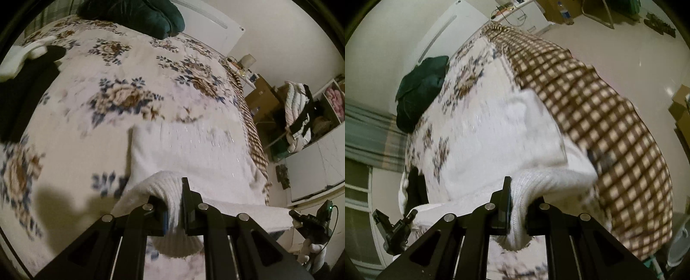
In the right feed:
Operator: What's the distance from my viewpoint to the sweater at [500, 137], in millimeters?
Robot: 352
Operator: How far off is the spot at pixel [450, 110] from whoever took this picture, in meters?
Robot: 0.650
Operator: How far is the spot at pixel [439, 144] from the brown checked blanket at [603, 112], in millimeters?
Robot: 736
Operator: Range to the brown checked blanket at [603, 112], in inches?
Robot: 8.9
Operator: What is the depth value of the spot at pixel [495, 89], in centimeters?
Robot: 43.3
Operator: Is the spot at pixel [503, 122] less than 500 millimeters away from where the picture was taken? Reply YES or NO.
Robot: YES
